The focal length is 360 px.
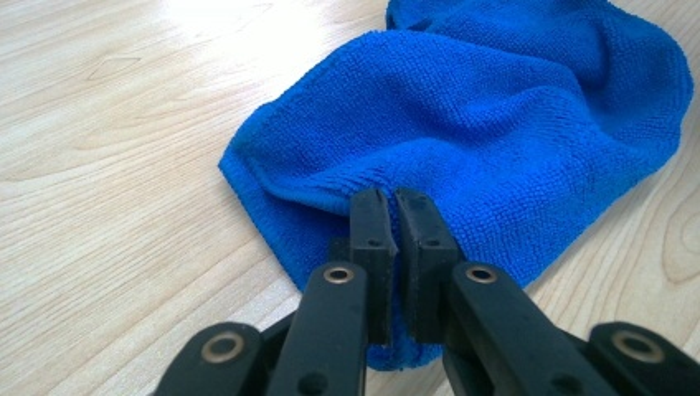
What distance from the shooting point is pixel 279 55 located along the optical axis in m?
0.22

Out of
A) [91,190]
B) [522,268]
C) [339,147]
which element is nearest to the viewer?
[522,268]

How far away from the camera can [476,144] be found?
141 mm

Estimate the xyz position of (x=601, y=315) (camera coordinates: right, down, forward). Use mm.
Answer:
(94, 44, 133)

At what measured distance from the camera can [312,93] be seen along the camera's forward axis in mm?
132

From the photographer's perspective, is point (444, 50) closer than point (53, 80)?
Yes

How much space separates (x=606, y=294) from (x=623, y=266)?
0.055 feet

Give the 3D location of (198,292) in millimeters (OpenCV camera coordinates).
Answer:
(-58, 36, 137)

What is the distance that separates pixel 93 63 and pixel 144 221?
13.0 cm

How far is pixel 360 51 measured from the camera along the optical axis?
5.19 inches

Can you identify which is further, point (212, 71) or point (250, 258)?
point (212, 71)

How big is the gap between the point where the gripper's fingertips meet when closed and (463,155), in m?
0.04

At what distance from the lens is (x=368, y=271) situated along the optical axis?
77 millimetres

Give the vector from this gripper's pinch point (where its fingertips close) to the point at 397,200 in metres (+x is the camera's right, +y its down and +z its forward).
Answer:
(0.003, -0.007, -0.013)

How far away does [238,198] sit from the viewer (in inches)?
6.34

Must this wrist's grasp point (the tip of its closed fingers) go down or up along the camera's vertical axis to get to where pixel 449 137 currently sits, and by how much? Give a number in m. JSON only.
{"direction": "up", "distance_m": 0.031}

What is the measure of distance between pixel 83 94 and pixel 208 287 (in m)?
0.15

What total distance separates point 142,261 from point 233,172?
5.1 cm

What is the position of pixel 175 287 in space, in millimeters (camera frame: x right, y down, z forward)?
(-67, 35, 138)

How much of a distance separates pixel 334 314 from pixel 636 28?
0.681 feet

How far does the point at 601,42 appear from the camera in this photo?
176mm

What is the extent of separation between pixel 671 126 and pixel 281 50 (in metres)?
0.21

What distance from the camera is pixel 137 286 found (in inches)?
5.42

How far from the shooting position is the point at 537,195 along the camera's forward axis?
11.0 centimetres

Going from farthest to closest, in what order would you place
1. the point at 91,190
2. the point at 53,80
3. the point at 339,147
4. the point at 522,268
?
the point at 53,80, the point at 91,190, the point at 339,147, the point at 522,268

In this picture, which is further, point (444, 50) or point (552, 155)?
point (444, 50)

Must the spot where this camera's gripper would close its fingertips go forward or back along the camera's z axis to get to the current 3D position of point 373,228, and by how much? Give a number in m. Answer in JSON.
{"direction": "back", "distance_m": 0.030}
